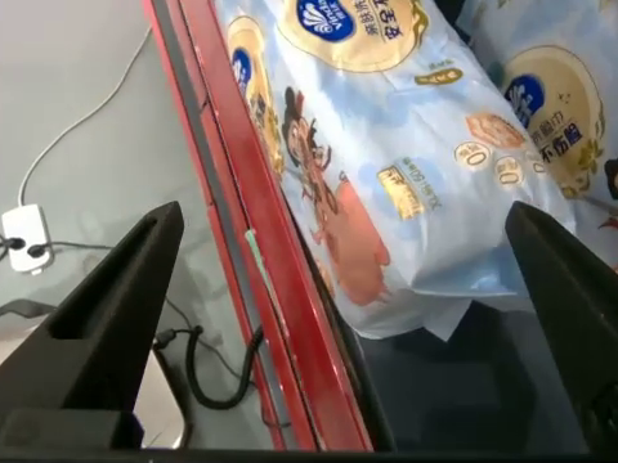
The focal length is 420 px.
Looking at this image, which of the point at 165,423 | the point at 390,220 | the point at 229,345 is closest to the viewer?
the point at 390,220

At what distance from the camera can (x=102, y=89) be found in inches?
52.65

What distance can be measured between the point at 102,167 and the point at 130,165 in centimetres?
8.3

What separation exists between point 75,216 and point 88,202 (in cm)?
5.4

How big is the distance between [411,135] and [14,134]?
149.8cm

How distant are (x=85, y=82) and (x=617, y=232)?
1527 mm

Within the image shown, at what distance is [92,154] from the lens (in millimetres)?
1272

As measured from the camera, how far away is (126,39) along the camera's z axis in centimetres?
140.7

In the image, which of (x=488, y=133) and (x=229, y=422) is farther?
(x=229, y=422)

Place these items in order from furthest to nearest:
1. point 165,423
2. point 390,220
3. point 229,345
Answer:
1. point 229,345
2. point 165,423
3. point 390,220

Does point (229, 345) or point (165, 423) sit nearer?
point (165, 423)

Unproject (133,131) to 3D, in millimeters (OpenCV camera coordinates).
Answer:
(-550, -312, 1305)

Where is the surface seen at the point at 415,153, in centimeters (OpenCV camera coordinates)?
(3.2, -2.4, 12.9)

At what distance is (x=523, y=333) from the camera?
21.3cm

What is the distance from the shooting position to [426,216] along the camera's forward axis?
4.70 inches

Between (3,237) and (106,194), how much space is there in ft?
0.960

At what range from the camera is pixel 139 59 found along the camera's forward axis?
1383mm

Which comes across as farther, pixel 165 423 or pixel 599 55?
pixel 165 423

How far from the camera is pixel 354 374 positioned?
0.211 meters

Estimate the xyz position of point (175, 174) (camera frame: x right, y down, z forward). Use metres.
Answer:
(-0.407, -0.174, 1.274)

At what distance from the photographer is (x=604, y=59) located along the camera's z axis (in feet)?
0.537

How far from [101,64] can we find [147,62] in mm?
149

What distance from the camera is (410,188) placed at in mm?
124
